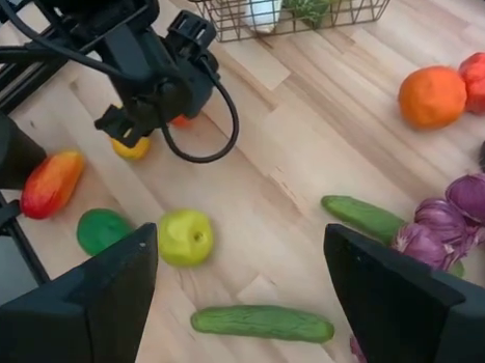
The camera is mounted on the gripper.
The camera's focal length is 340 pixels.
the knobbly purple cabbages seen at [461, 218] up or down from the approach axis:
down
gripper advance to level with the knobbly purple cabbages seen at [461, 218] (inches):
8.1
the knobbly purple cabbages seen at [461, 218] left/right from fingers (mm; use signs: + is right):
239
